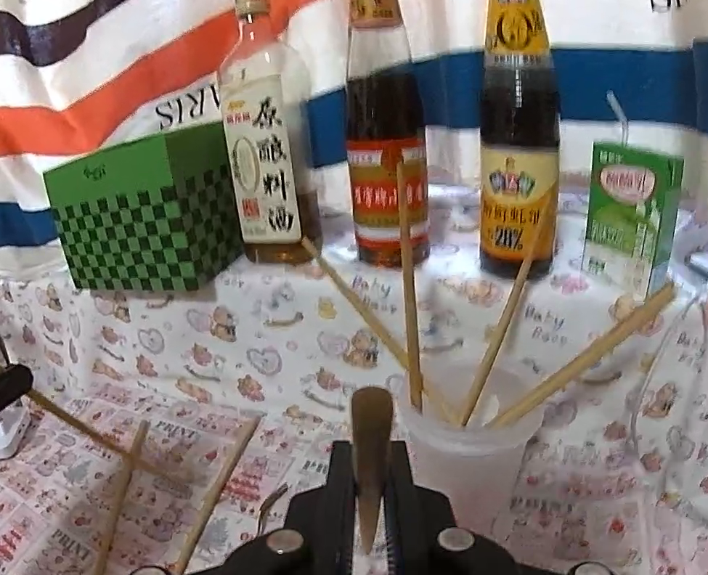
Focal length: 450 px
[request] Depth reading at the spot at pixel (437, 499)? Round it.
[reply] 9cm
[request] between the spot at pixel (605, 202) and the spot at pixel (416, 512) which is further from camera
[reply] the spot at pixel (605, 202)
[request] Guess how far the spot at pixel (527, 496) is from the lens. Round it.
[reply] 30cm
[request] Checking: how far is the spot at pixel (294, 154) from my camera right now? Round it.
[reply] 34cm
